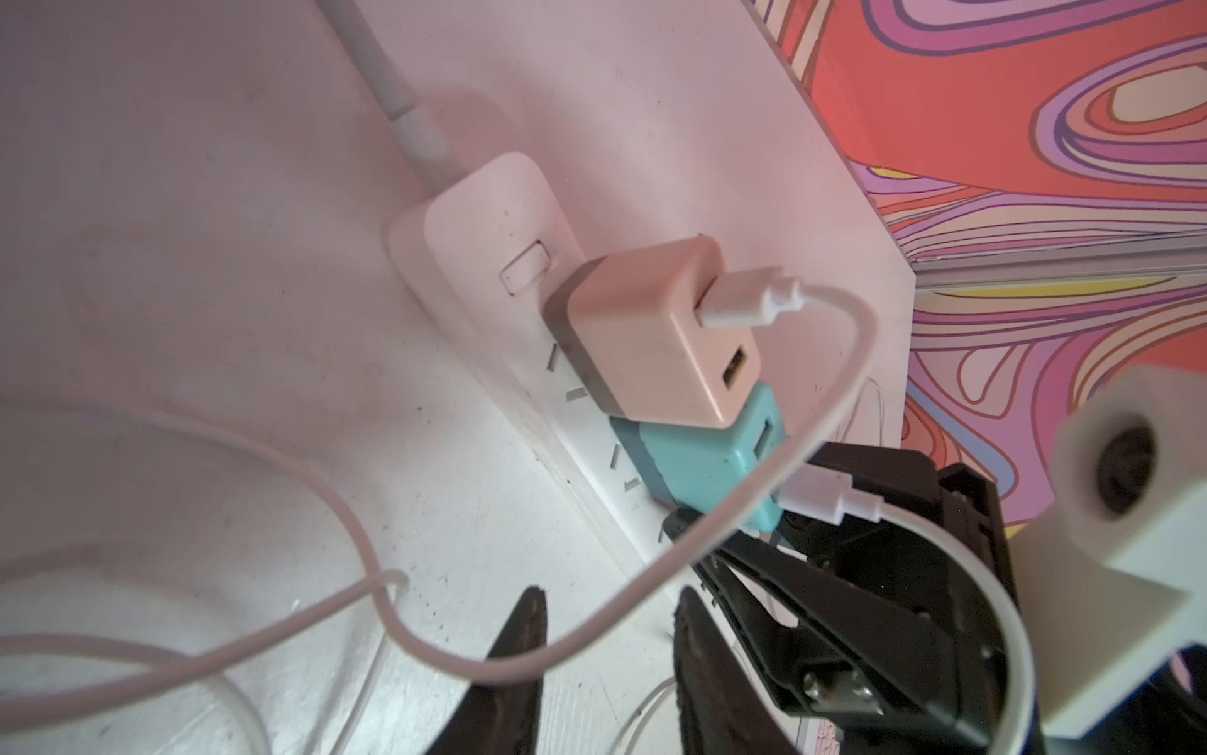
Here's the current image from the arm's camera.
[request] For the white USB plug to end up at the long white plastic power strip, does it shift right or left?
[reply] left
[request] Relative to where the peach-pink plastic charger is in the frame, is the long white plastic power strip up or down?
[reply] up
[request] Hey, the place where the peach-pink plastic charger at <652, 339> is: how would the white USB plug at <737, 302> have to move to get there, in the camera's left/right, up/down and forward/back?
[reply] left: 1.6 centimetres, down: 0.6 centimetres and forward: 0.9 centimetres
